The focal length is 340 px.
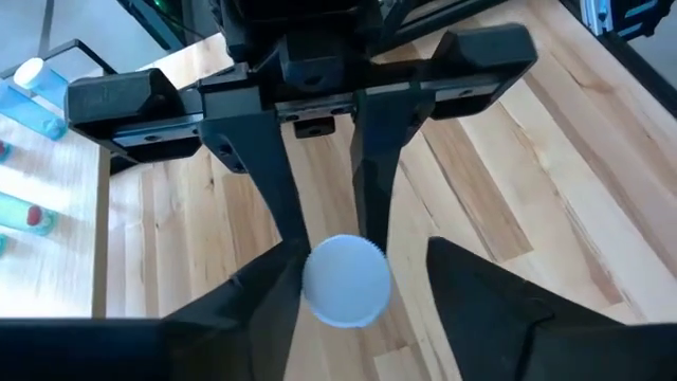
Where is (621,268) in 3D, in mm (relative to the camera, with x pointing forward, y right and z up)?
(296, 245, -65)

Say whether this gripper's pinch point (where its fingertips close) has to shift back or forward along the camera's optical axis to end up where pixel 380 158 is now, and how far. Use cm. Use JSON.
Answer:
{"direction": "forward", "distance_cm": 3.6}

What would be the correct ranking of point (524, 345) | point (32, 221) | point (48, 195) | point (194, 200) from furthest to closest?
point (194, 200), point (48, 195), point (32, 221), point (524, 345)

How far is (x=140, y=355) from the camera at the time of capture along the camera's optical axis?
0.114 ft

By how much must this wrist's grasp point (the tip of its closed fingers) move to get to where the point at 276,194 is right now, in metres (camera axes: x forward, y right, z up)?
(0.031, -0.036, 0.019)

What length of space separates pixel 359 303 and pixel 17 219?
30.5cm

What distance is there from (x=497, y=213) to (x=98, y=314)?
0.350 m

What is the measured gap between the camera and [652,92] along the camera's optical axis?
0.350m

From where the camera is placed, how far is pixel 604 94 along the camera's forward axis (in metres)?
0.362

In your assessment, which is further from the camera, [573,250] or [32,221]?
[573,250]

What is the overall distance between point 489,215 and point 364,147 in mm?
245

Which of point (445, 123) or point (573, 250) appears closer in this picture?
point (573, 250)

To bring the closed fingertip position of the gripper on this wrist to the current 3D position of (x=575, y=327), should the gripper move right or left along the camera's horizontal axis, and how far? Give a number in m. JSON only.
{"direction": "right", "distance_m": 0.028}

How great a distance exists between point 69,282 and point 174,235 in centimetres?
17.2

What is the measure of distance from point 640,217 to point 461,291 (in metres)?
0.331

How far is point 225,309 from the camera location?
0.199 feet

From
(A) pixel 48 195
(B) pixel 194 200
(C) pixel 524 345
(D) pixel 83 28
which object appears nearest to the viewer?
(C) pixel 524 345

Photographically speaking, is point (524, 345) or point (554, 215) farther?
point (554, 215)

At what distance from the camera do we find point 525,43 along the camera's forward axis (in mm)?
137

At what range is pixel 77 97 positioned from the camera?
131mm

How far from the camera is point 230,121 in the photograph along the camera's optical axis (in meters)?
0.137

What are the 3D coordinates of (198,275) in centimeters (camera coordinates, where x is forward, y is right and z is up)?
(39.4, -16.5, -9.5)

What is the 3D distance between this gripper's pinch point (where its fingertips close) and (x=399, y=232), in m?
0.254

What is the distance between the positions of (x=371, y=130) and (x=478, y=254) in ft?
0.779

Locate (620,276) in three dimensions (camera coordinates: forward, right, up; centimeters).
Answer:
(29.4, 24.2, -7.2)

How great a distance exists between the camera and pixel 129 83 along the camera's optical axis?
0.433ft

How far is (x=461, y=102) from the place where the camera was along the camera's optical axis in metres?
0.167
